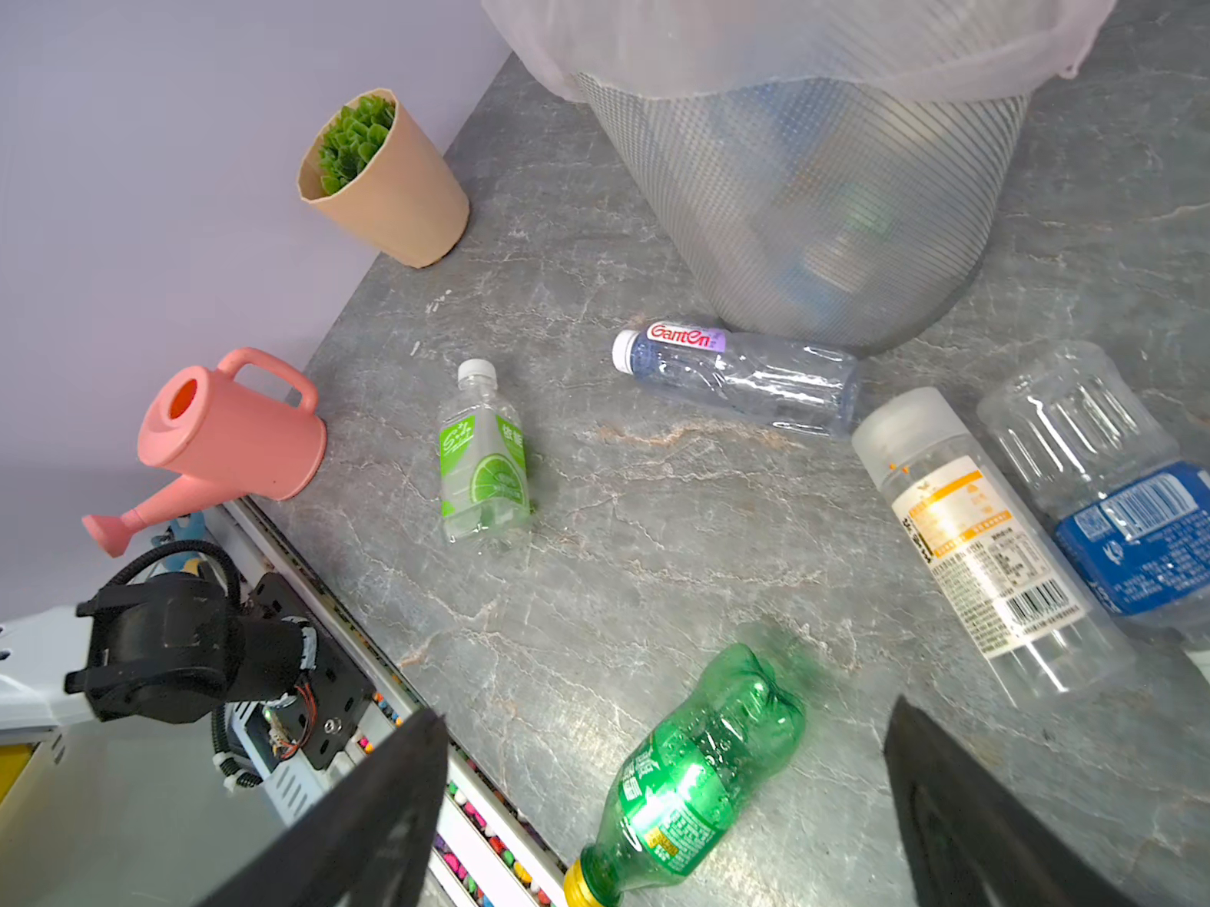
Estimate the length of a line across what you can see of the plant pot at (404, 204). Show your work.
Physical span ≈ 12.3 cm
Opposite edges: (340, 225), (434, 147)
Span in the image = √((434 - 340)² + (225 - 147)²) = 122 px
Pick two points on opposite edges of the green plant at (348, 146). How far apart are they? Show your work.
Physical span ≈ 10.5 cm
Opposite edges: (322, 186), (381, 97)
Span in the image = √((381 - 322)² + (186 - 97)²) = 107 px
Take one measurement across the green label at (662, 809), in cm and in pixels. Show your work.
Physical span ≈ 3.3 cm
Opposite edges: (632, 831), (683, 794)
Span in the image = √((683 - 632)² + (831 - 794)²) = 63 px
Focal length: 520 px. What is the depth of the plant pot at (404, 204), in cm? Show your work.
Depth = focal length × physical span / span in the image = 520 × 12.3 / 122 = 52.4 cm
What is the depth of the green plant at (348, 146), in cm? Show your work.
Depth = focal length × physical span / span in the image = 520 × 10.5 / 107 = 51.0 cm
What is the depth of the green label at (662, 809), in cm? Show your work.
Depth = focal length × physical span / span in the image = 520 × 3.3 / 63 = 27.2 cm
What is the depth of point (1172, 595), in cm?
22.5
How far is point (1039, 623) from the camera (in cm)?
23.6
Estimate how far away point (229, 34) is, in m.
0.53
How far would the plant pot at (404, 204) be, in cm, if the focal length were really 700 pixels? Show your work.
Depth = focal length × physical span / span in the image = 700 × 12.3 / 122 = 70.6 cm
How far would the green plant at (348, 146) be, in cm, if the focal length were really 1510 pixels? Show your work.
Depth = focal length × physical span / span in the image = 1510 × 10.5 / 107 = 148.2 cm
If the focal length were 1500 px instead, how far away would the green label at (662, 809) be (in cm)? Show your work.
Depth = focal length × physical span / span in the image = 1500 × 3.3 / 63 = 78.6 cm
